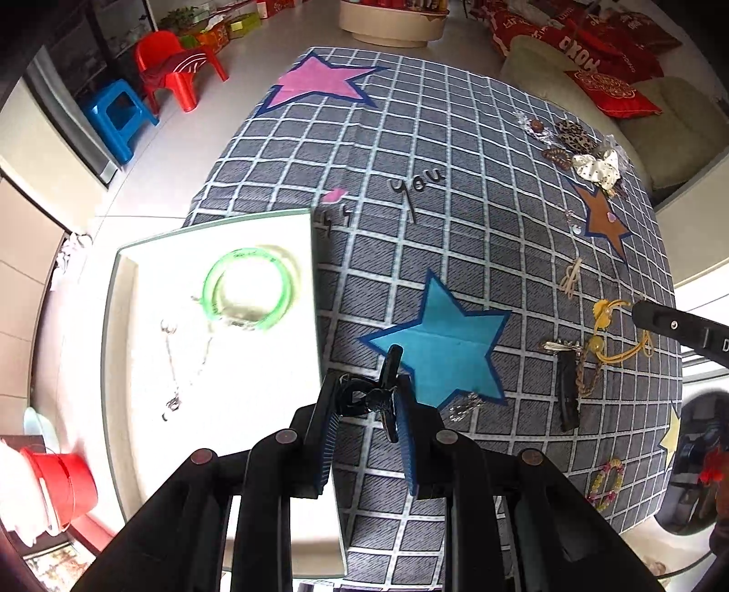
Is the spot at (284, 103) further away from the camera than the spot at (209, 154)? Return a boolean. False
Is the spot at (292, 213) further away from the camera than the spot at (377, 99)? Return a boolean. False
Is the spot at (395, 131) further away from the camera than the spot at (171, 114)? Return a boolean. False
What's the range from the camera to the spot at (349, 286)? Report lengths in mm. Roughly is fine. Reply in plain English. Along the camera's viewing axis, the spot at (349, 286) is 228 mm out.
